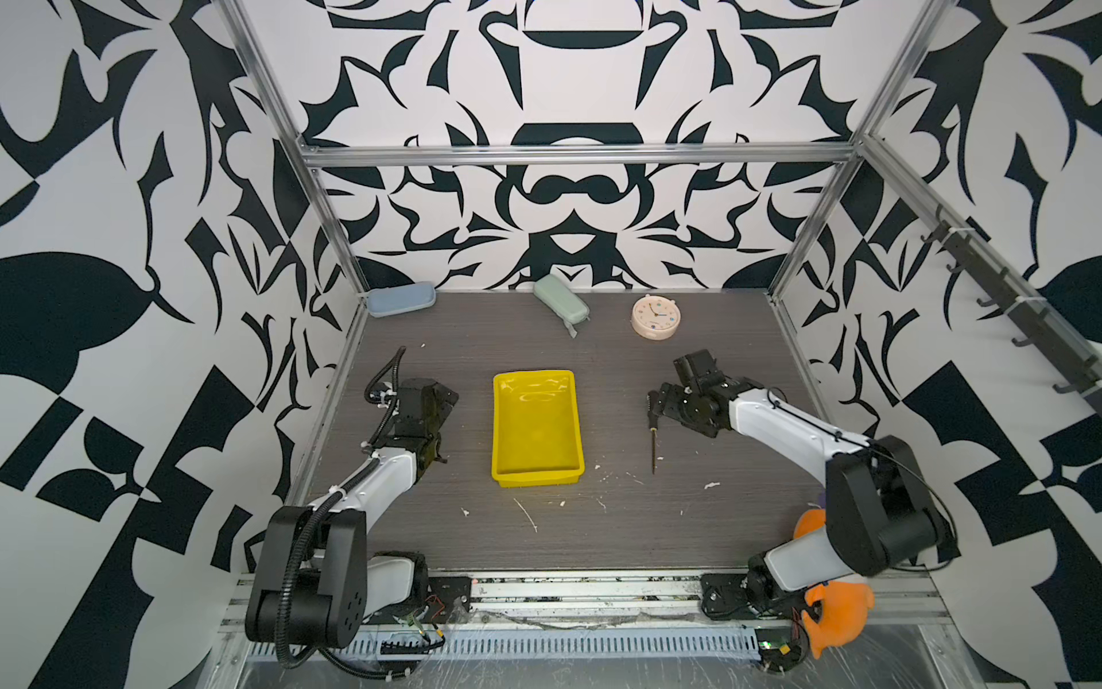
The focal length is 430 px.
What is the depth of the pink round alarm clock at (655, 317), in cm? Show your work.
Real size ~ 13.7 cm
Edges: (629, 317), (681, 317)
Size in the image = 681 - 629 = 52 px
Distance = focal length * real size / size in the image = 430 * 13.7 / 52 = 113.3 cm
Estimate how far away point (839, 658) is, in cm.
70.0
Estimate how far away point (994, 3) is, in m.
0.68
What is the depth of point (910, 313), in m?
0.82
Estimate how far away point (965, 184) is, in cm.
71.3
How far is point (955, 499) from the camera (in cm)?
71.4
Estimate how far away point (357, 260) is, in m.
1.19
